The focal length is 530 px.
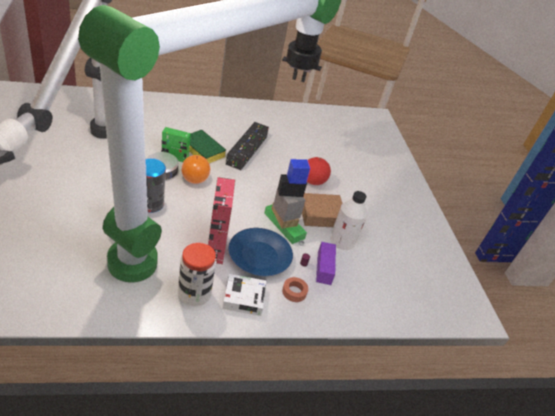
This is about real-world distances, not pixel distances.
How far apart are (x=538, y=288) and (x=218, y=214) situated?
1.774m

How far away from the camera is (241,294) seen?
3.582ft

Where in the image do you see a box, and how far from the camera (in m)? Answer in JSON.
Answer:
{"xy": [320, 210], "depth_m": 1.323}

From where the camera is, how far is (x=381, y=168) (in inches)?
61.53

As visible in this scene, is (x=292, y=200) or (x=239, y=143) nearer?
(x=292, y=200)

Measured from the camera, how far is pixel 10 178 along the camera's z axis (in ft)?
4.118

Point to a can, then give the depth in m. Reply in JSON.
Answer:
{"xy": [155, 184], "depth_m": 1.196}

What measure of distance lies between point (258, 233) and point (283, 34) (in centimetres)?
162.7

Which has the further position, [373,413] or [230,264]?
[230,264]

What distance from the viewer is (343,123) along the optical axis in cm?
171.4

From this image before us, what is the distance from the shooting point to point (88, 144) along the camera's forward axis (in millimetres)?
1406

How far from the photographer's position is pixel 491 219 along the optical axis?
260.7cm

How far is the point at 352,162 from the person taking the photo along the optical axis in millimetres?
1562

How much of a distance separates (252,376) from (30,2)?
149.2cm

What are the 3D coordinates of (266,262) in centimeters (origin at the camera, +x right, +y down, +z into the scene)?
(-2.6, 12.5, 120.0)

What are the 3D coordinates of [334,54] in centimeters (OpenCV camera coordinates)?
(27.6, -75.2, 260.5)

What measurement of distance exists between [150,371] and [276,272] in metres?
0.768

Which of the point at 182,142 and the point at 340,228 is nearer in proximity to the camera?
the point at 340,228

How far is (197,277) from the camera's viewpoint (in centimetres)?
101.3

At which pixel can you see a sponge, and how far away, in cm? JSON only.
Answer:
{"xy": [206, 146], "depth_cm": 144.6}
